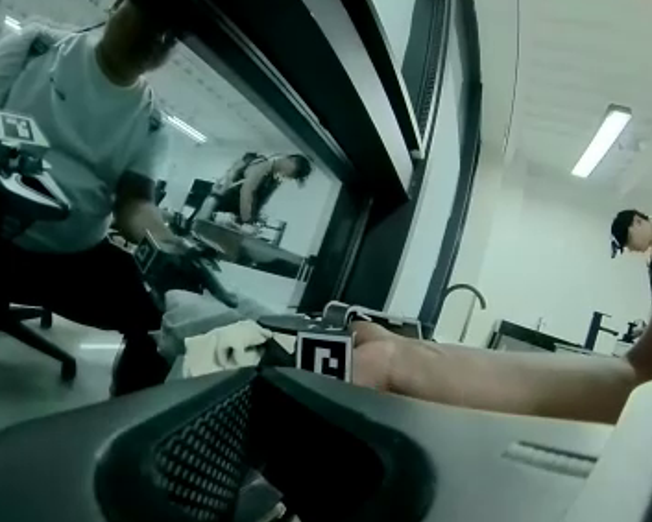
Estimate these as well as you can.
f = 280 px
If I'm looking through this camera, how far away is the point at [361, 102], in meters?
0.322 meters, roughly.
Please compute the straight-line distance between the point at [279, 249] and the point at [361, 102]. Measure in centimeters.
My estimate is 164.8 centimeters.
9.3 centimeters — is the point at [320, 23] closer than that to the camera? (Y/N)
N
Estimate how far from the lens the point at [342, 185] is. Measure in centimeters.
Roughly 66.2 centimeters from the viewpoint.
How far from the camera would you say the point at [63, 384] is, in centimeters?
66.2 centimeters or so.
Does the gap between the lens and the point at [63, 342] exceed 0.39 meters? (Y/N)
Y
